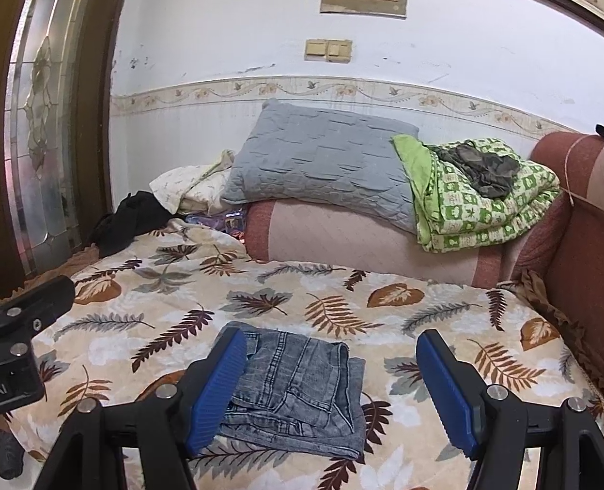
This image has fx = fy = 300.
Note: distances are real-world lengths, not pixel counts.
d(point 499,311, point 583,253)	12.3 inches.
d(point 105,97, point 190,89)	18.4 inches.
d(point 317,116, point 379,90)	10.1 inches.
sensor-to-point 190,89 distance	43.4 inches.
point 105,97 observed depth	42.1 inches.
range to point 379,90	37.2 inches.
